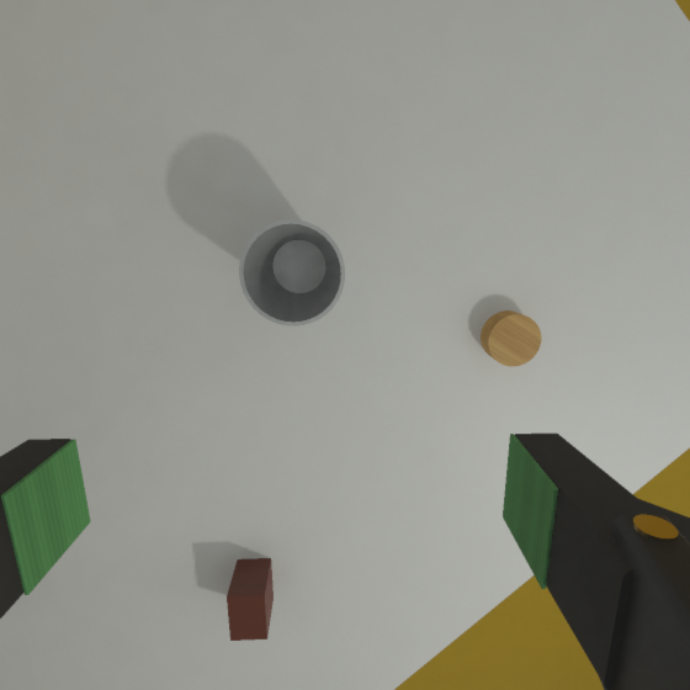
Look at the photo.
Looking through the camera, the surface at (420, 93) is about 14.5in away.
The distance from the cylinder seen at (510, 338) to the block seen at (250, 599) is 13.2in.
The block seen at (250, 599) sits 16.4in from the camera.
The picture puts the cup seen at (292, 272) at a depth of 15.5in.
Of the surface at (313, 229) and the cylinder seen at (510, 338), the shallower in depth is the surface at (313, 229).
